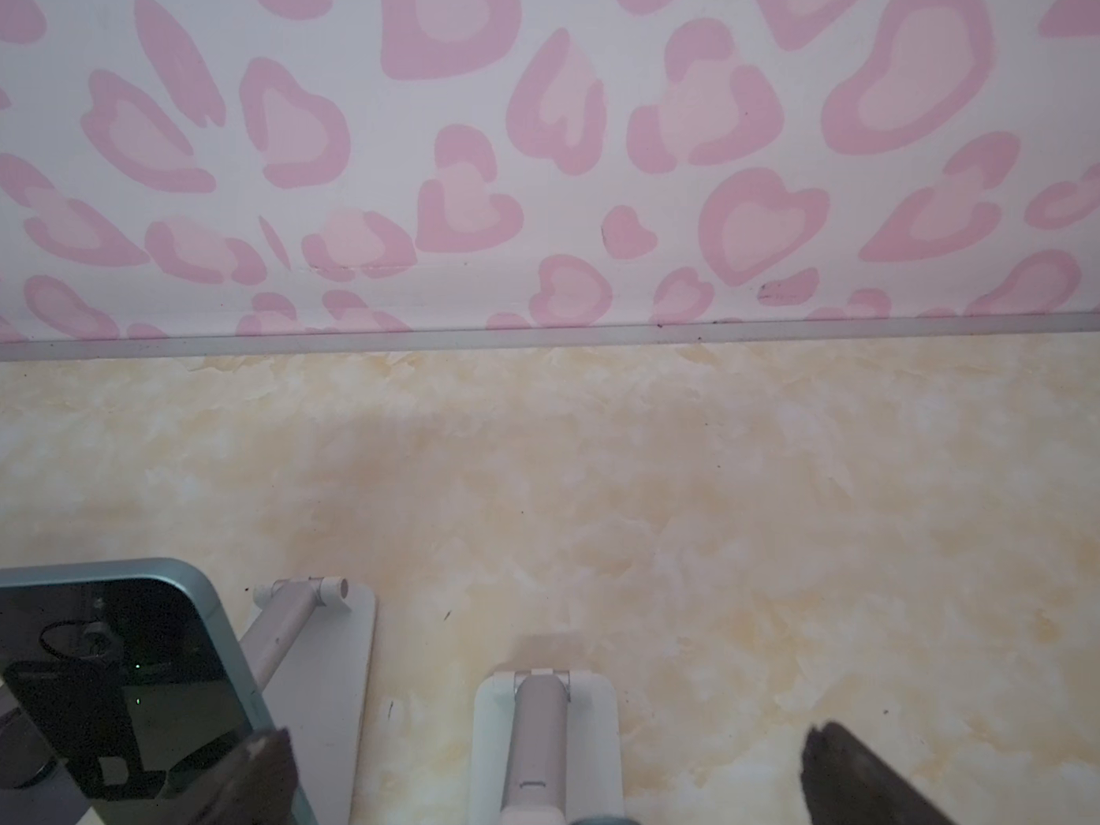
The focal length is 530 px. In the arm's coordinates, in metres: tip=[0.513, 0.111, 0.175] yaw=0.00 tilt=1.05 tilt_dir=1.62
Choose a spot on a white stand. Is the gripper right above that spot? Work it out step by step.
White stand: pixel (592, 736)
Going straight down, the gripper lands at: (577, 800)
Gap right in the picture ≈ 0.007 m
Gap up in the picture ≈ 0.023 m
Picture right, in the arm's axes = (cos(yaw), sin(yaw)) = (cos(0.00), sin(0.00)) = (1.000, 0.000)
Picture up, in the arm's axes = (-sin(yaw), cos(yaw)) = (0.000, 1.000)
Move = gap right * picture right + gap up * picture up = 0.007 * (1.000, 0.000) + 0.023 * (0.000, 1.000) = (0.007, 0.023) m
Target = tip + move = (0.513, 0.111) + (0.007, 0.023) = (0.520, 0.134) m
Distance to move = sqrt(0.007^2 + 0.023^2) = 0.024 m
Lined up (within 0.02 m)? 0.024 >= 0.02, so no
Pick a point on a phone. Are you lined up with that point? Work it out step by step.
Phone: pixel (109, 643)
Going straight down, the gripper lands at: (577, 800)
Gap right in the picture ≈ -0.126 m
Gap up in the picture ≈ 0.030 m
Picture right, in the arm's axes = (cos(yaw), sin(yaw)) = (cos(0.00), sin(0.00)) = (1.000, 0.000)
Picture up, in the arm's axes = (-sin(yaw), cos(yaw)) = (0.000, 1.000)
Move = gap right * picture right + gap up * picture up = -0.126 * (1.000, 0.000) + 0.030 * (0.000, 1.000) = (-0.126, 0.030) m
Target = tip + move = (0.513, 0.111) + (-0.126, 0.030) = (0.387, 0.141) m
Distance to move = sqrt((-0.126)^2 + 0.030^2) = 0.130 m
Lined up (within 0.02 m)? 0.130 >= 0.02, so no
